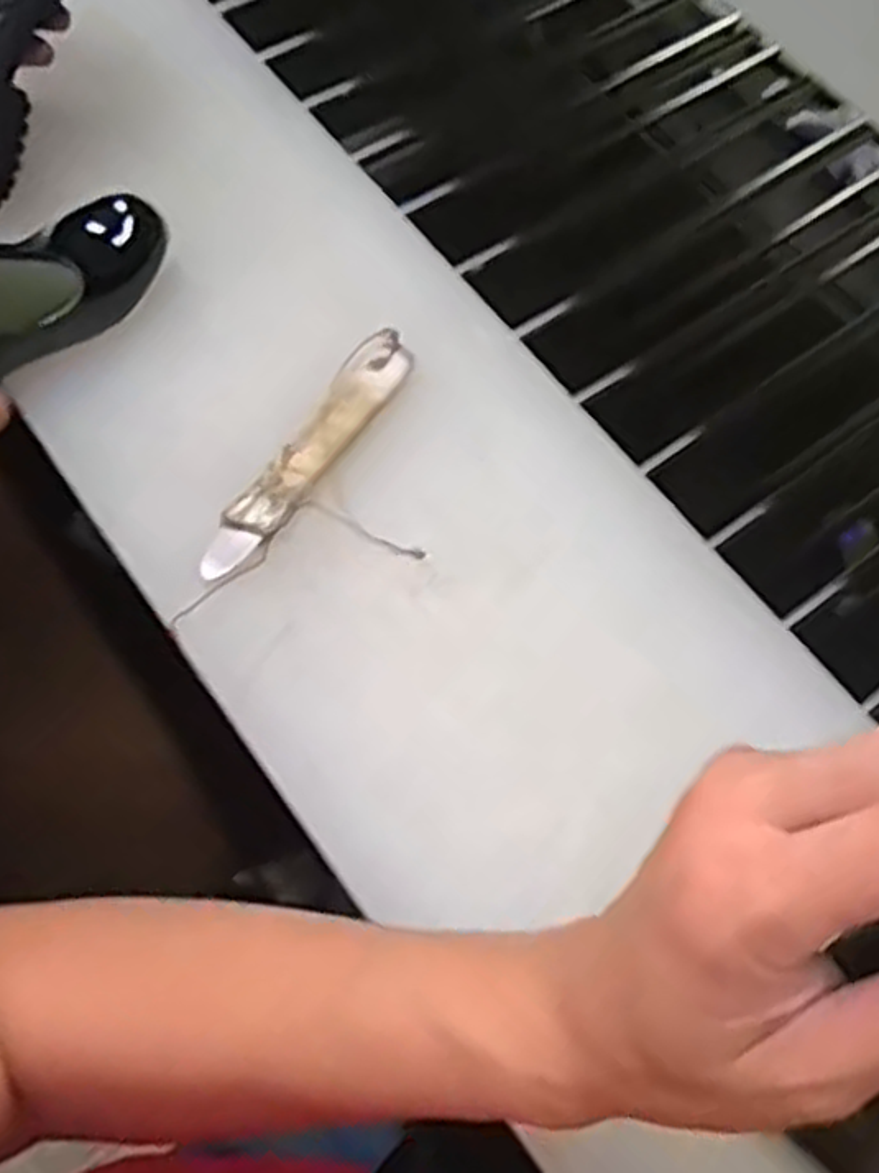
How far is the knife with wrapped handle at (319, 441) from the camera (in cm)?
55.7
